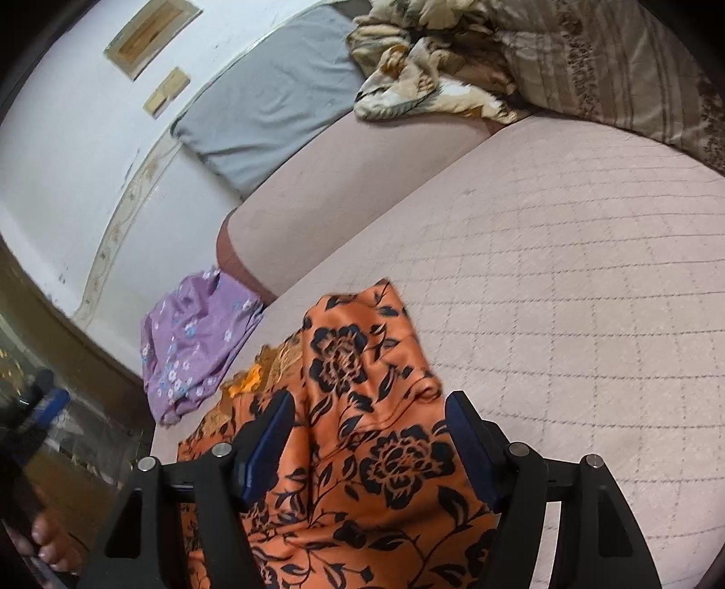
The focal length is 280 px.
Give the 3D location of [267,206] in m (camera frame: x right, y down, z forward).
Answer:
(-0.227, -0.257, 0.568)

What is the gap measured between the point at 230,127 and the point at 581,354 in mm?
835

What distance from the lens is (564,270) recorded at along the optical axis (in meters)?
0.21

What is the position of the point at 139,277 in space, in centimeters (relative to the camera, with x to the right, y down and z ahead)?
(-89.3, -16.9, 81.8)

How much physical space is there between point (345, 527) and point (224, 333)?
1.707ft

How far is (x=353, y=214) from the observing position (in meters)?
0.56

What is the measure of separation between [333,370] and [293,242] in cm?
39.6

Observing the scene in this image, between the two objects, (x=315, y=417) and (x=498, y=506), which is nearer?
(x=498, y=506)

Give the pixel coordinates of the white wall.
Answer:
[67,136]

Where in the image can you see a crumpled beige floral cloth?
(421, 68)

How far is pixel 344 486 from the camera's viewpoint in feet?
0.68

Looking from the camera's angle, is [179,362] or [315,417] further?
[179,362]

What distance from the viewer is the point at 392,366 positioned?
24.4 centimetres

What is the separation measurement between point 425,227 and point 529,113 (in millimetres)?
442

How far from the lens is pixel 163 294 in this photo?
882 mm

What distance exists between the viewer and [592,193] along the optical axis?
22.3 cm

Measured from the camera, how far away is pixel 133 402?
910mm

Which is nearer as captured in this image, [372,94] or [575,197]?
[575,197]

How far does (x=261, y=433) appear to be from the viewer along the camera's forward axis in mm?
81
